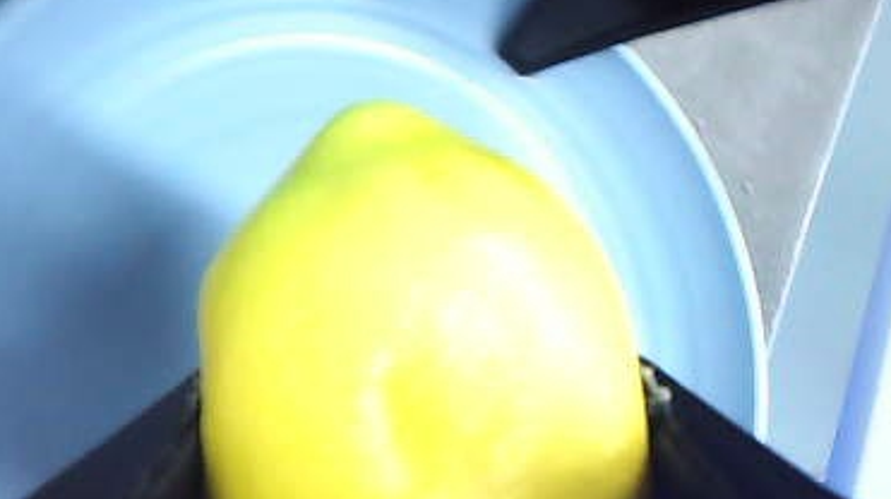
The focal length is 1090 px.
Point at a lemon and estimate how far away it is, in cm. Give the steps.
Pixel: (423, 416)
Edge pixels: (202, 439), (643, 416)
Span in pixels = √((643 − 202)² + (439 − 416)²) = 442 px
Physical span ≈ 4.8 cm
Depth = focal length × physical span / span in pixels = 1090 × 4.8 / 442 = 11.8 cm
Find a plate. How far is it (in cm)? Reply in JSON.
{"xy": [39, 209], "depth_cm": 25.1}
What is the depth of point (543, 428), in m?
0.110
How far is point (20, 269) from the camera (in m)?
0.248
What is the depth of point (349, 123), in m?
0.137
